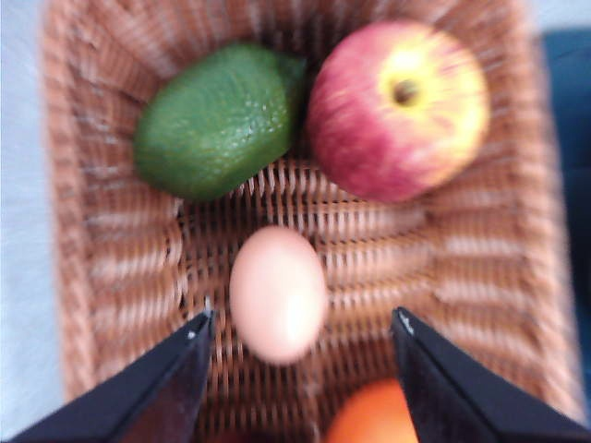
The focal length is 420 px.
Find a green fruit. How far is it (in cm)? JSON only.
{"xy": [224, 119], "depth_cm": 15.9}
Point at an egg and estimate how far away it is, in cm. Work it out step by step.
Position in the image: (278, 283)
Edge pixels: (278, 227), (278, 364)
Span in the image = 364 - 227 = 137 px
Real span ≈ 5.9 cm
Depth = focal length * real span / span in the image = 420 * 5.9 / 137 = 18.1 cm
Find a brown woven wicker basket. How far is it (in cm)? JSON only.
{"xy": [468, 254], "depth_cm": 19.8}
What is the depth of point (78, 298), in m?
0.156
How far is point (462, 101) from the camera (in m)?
0.149
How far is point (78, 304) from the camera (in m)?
0.156
